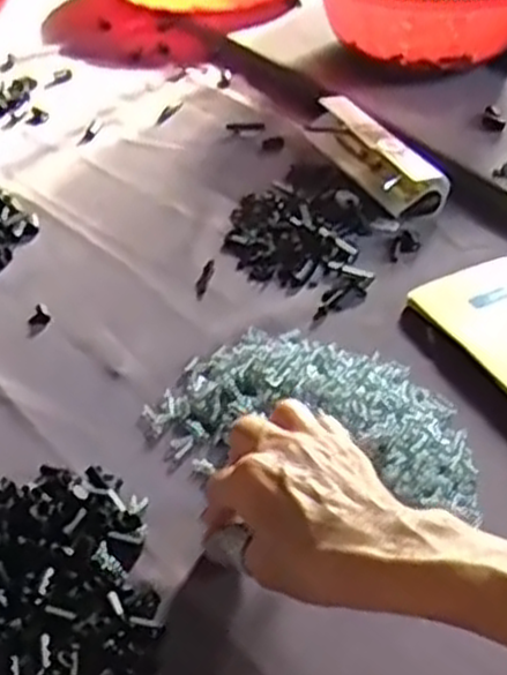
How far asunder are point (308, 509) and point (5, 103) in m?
0.646

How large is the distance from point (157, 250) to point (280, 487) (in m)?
0.342

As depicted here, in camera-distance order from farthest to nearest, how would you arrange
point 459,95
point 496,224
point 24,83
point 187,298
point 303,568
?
1. point 24,83
2. point 459,95
3. point 496,224
4. point 187,298
5. point 303,568

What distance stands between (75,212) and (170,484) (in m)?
0.312

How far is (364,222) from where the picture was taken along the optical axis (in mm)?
692

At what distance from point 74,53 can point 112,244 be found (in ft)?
1.272

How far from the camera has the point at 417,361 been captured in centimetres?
56.8

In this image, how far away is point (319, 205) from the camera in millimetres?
710

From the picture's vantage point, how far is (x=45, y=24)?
1038 millimetres

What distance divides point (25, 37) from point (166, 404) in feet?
2.073

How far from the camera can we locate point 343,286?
627 millimetres

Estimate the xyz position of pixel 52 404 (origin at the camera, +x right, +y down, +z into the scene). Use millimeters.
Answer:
(-124, 42, 544)

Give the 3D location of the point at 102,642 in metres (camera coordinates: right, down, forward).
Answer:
(-0.070, 0.141, 0.393)

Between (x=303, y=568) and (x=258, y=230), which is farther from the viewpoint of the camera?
(x=258, y=230)

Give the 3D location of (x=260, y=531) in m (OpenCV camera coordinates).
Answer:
(0.003, 0.085, 0.376)

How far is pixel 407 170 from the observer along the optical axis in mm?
722

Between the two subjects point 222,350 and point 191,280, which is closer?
point 222,350

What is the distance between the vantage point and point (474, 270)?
0.617m

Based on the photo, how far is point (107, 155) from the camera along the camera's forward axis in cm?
79.7

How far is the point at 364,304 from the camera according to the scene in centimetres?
61.5

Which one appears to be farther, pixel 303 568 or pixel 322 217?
pixel 322 217

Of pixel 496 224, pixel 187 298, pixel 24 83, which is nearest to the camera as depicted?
pixel 187 298

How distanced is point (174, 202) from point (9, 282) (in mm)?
159
